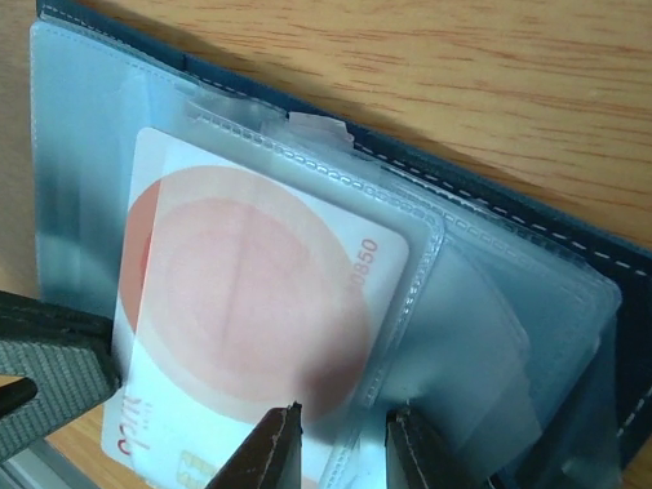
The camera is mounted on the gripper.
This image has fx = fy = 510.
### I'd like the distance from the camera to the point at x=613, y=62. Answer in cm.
about 6.4 centimeters

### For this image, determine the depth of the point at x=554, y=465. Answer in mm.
about 80 millimeters

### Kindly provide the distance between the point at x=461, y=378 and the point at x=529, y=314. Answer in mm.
about 16 millimeters

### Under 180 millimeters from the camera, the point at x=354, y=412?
yes

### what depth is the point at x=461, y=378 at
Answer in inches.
about 3.2 inches

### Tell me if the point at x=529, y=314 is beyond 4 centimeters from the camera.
yes

